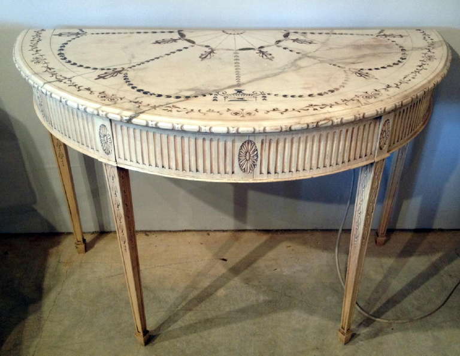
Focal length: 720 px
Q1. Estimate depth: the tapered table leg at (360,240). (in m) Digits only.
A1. 2.534

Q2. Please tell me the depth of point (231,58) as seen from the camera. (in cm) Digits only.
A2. 249.5

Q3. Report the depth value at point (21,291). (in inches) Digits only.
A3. 120.6

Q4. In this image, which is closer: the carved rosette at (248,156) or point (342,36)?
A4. carved rosette at (248,156)

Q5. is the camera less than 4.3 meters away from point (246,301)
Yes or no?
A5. yes

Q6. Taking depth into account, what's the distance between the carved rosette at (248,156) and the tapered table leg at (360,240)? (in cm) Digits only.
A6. 63.7

